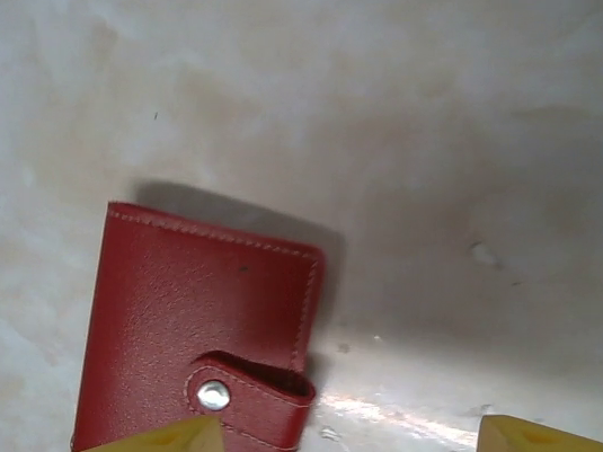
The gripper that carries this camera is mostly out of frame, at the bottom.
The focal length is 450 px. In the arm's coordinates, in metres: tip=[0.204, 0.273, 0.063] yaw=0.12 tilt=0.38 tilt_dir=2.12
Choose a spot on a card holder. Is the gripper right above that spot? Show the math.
Card holder: at (191, 321)
Spot straight below the gripper: (376, 356)
Offset right in the image ≈ -0.057 m
Offset up in the image ≈ 0.014 m
Image right, in the arm's axes = (cos(yaw), sin(yaw)) = (cos(0.12), sin(0.12)) = (0.993, 0.120)
Image up, in the arm's axes = (-sin(yaw), cos(yaw)) = (-0.120, 0.993)
Move = offset right · image right + offset up · image up = -0.057 · (0.993, 0.120) + 0.014 · (-0.120, 0.993) = (-0.058, 0.007) m
New position = tip + move = (0.204, 0.273) + (-0.058, 0.007) = (0.146, 0.280) m
Distance to move = √((-0.058)² + 0.007²) = 0.058 m
Lined up (within 0.02 m)? 0.058 ≥ 0.02, so no
